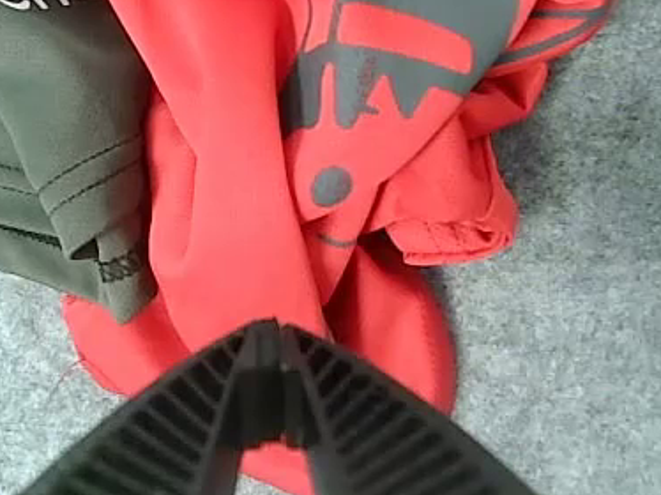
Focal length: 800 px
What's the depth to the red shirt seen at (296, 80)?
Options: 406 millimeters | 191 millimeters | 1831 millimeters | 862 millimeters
191 millimeters
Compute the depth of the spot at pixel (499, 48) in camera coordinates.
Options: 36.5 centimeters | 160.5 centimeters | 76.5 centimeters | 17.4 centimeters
17.4 centimeters
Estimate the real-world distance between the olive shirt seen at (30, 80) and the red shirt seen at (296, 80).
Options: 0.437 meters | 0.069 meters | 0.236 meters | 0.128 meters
0.069 meters
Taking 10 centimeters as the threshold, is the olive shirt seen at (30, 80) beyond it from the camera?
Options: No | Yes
Yes
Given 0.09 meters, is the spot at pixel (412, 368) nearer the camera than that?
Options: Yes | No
No
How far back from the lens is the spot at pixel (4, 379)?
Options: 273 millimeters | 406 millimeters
273 millimeters
